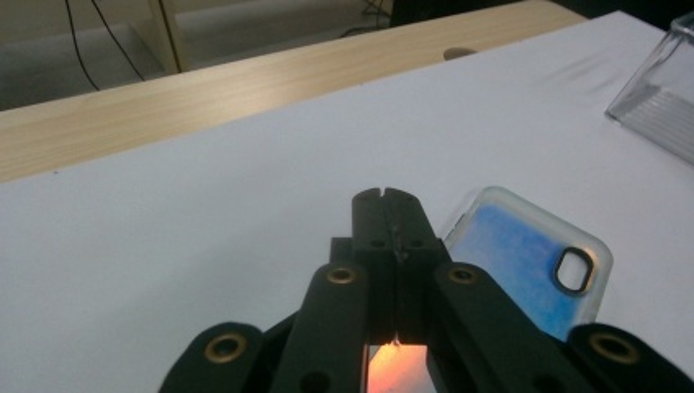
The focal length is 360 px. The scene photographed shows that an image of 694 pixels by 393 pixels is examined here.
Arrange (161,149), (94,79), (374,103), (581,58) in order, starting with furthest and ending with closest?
(94,79), (581,58), (374,103), (161,149)

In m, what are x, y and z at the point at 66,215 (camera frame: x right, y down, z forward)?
(-0.139, 0.009, 0.174)

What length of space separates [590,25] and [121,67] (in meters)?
1.511

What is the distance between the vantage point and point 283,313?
15.6cm

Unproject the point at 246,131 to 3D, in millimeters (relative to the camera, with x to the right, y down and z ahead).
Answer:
(-65, -41, 226)

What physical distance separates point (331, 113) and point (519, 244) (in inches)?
5.71

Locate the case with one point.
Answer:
[526,264]

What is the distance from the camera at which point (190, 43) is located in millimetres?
1558

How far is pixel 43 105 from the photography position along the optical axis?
251 mm

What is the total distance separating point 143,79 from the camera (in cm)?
131.7

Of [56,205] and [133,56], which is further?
[133,56]

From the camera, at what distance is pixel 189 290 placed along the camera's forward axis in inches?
6.21

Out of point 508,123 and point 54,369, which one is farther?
point 508,123

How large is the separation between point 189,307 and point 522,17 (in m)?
0.509

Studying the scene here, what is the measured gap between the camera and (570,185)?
0.753 ft

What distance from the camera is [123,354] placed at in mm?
139

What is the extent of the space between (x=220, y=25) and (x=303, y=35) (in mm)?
395

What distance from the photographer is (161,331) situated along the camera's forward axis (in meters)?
0.146
